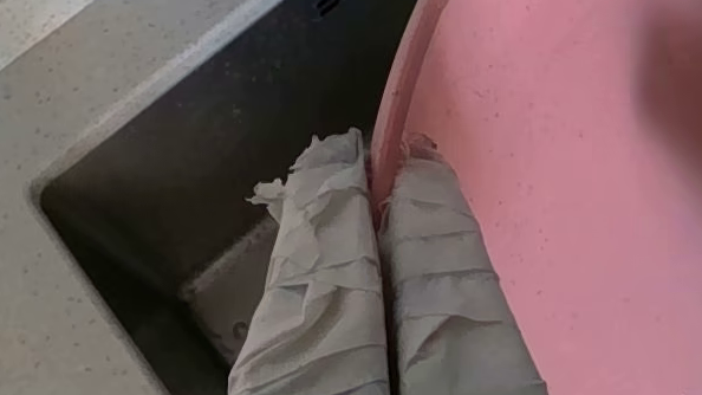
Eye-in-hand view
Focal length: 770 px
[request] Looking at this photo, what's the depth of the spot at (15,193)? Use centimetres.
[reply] 49.0 cm
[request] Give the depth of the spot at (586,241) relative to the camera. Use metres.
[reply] 0.169 m
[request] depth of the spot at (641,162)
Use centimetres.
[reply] 17.4 cm
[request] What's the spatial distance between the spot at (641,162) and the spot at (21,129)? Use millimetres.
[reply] 445 mm
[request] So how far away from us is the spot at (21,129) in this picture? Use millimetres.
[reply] 511 mm
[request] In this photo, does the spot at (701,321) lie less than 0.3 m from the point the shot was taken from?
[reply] yes
